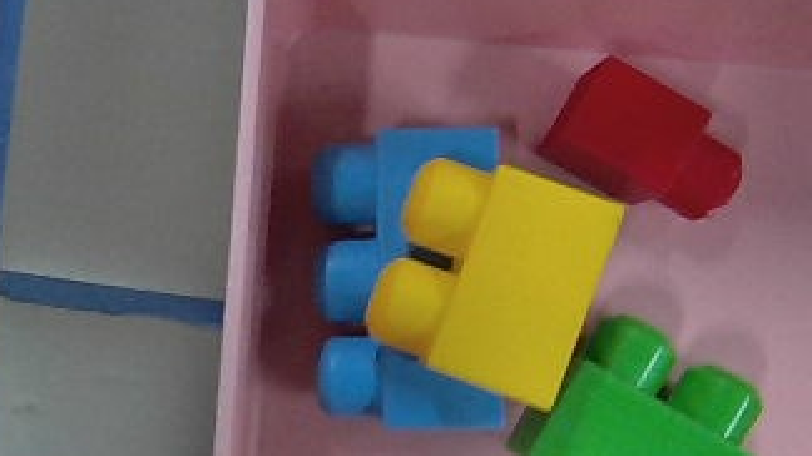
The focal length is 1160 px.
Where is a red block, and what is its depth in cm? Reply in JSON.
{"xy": [627, 134], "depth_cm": 36.3}
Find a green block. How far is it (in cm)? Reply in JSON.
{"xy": [655, 449], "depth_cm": 35.7}
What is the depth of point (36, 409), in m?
0.40
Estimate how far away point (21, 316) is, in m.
0.40
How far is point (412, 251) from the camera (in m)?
0.36
